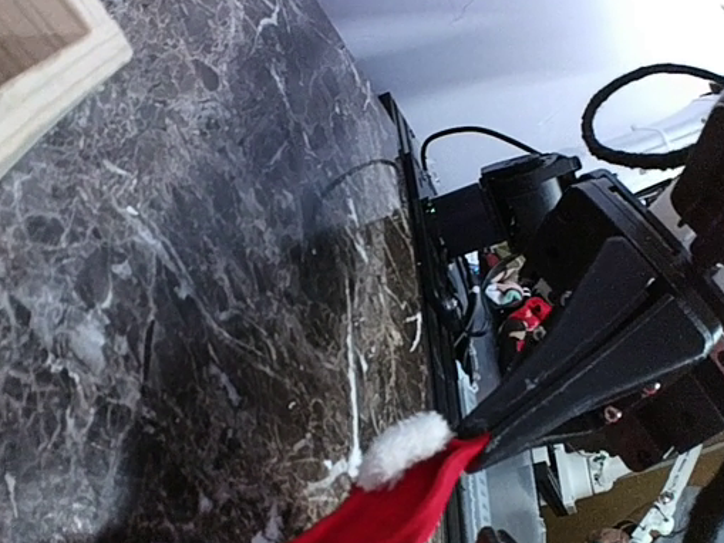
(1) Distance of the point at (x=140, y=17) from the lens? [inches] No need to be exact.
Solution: 6 in.
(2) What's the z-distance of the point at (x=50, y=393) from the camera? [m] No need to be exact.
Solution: 0.08 m.
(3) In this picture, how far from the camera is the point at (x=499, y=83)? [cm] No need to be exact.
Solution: 58 cm.
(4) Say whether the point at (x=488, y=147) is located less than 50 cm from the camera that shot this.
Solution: No.
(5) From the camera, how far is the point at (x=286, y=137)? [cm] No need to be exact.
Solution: 25 cm.
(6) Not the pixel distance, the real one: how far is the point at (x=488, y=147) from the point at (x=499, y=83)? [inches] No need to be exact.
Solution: 4 in.
